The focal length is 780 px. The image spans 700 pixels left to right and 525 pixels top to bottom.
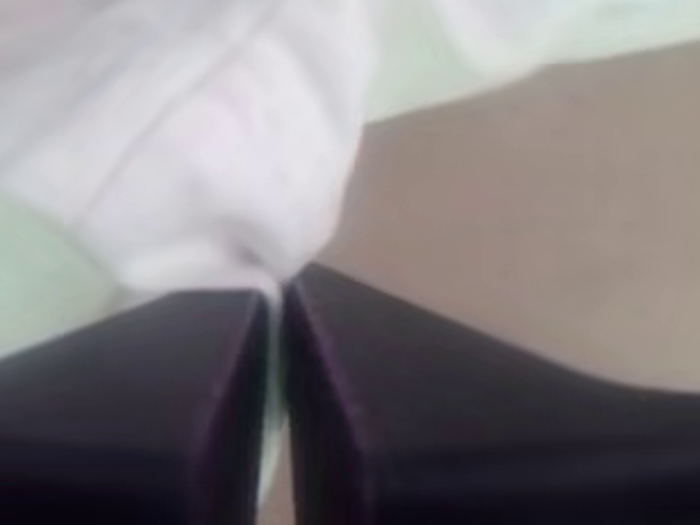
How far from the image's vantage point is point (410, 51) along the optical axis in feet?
0.464

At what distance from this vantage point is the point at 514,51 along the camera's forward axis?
0.146 metres

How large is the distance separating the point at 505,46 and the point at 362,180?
45mm

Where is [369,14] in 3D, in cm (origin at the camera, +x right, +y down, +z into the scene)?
(0.4, -4.3, 13.2)

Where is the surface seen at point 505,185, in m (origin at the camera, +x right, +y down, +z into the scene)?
(0.033, -0.016, 0.162)

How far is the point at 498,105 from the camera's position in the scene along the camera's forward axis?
160 millimetres

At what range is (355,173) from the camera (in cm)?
17.1

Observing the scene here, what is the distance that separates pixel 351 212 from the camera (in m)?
0.172

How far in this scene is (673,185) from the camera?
152mm

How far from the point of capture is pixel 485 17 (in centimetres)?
13.6

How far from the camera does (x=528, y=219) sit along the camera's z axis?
0.162 meters

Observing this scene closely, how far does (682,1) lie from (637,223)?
46 mm

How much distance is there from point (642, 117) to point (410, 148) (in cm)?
5.0

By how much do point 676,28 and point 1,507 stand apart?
0.148 m

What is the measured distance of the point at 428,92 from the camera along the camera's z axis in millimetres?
157

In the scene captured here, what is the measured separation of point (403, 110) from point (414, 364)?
108 mm

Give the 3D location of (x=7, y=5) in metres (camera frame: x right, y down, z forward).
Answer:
(-0.070, -0.050, 0.143)
